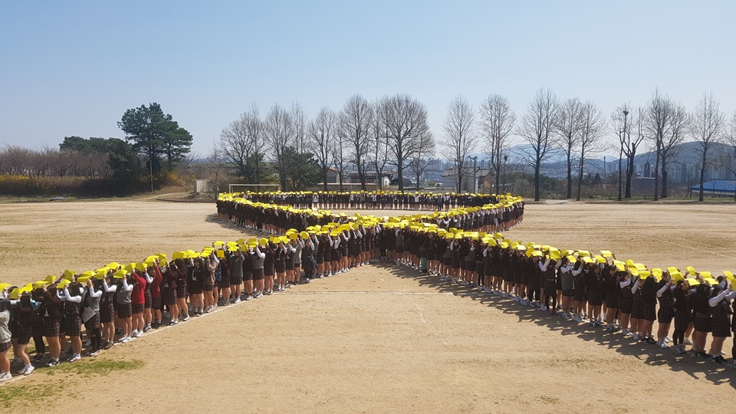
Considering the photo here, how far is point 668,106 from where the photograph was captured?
52094 mm

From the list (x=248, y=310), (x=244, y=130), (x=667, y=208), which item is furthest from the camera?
(x=244, y=130)

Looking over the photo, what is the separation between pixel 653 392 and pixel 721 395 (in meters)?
0.88

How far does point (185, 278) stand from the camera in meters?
10.7

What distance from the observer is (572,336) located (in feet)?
31.9

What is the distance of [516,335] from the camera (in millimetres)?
9781

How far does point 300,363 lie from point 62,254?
47.5 feet

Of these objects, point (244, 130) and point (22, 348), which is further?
point (244, 130)

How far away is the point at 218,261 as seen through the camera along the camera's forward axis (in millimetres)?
11758

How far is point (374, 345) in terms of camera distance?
9.18m

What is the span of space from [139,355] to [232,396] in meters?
2.60

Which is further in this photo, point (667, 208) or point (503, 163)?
point (503, 163)

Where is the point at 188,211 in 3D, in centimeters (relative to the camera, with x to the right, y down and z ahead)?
(-1268, 30, 3656)

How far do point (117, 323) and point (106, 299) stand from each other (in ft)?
3.19

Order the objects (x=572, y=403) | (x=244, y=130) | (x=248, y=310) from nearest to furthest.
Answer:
(x=572, y=403) → (x=248, y=310) → (x=244, y=130)

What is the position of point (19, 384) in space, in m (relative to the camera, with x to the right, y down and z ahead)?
(-5.10, 2.60, 7.59)

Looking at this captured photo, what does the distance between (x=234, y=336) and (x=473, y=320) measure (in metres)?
4.84

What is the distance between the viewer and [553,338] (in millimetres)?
9617

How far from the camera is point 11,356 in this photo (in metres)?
8.77

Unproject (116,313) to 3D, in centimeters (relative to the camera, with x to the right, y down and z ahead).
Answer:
(-460, 195, 946)

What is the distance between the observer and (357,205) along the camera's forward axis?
40500mm

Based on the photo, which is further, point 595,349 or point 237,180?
point 237,180

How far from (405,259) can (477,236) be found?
3.65 meters
